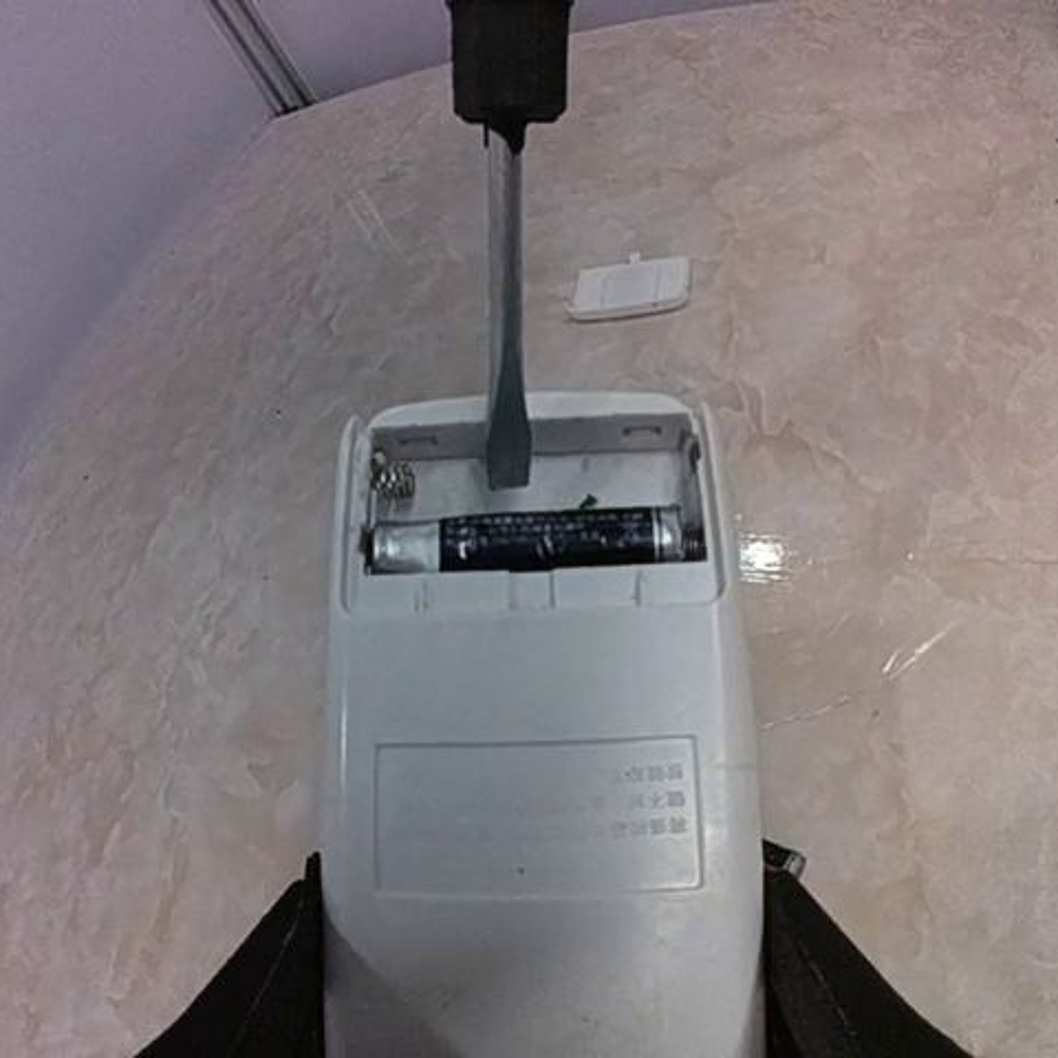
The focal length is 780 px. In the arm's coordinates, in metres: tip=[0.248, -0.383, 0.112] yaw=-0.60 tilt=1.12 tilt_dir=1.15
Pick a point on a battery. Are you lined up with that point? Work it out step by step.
Battery: at (523, 541)
Where the gripper would land if lowered vertically: (538, 915)
Error right in the picture ~ 0.006 m
Error up in the picture ~ 0.046 m
Picture right, in the arm's axes = (cos(yaw), sin(yaw)) = (cos(-0.60), sin(-0.60)) = (0.825, -0.565)
Picture up, in the arm's axes = (-sin(yaw), cos(yaw)) = (0.565, 0.825)
Move = error right * picture right + error up * picture up = 0.006 * (0.825, -0.565) + 0.046 * (0.565, 0.825) = (0.031, 0.035) m
Target = tip + move = (0.248, -0.383) + (0.031, 0.035) = (0.279, -0.348) m
Distance to move = sqrt(0.031**2 + 0.035**2) = 0.047 m
Lined up (within 0.02 m)? 0.047 >= 0.02, so no
